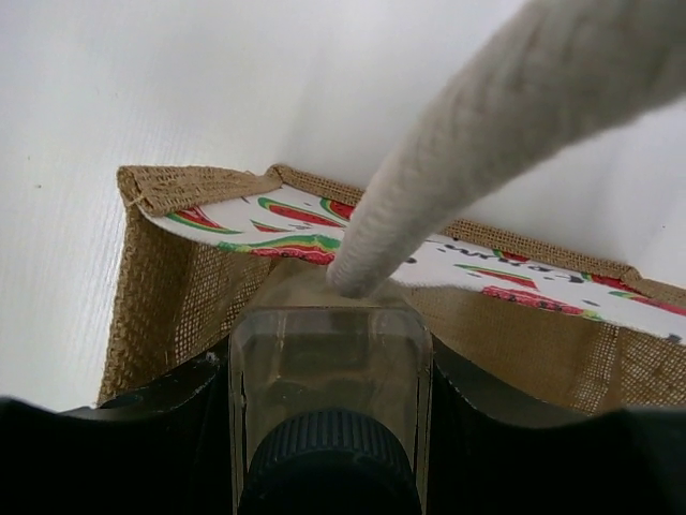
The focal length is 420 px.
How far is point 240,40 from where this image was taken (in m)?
0.234

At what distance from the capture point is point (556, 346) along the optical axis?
0.253m

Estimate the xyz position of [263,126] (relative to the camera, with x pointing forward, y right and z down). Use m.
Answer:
(0.240, -0.046, -0.077)

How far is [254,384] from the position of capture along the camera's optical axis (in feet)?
0.284

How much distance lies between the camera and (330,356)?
0.089 metres

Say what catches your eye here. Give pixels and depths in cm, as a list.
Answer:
- pale bottle (327, 349): 8.9 cm

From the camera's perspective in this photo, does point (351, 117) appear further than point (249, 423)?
Yes

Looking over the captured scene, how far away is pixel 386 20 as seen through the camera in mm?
230

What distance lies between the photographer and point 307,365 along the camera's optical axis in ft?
0.290

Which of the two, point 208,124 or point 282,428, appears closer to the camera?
point 282,428

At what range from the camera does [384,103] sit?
0.236 metres

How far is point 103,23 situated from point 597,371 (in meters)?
0.345

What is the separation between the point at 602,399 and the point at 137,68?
323 mm

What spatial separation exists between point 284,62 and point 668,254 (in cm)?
24.9

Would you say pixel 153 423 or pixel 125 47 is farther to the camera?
pixel 125 47

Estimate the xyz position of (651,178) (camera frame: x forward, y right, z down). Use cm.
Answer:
(23.8, 17.7, -4.7)

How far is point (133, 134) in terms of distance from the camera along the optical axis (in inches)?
9.57

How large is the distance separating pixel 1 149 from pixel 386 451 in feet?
0.946
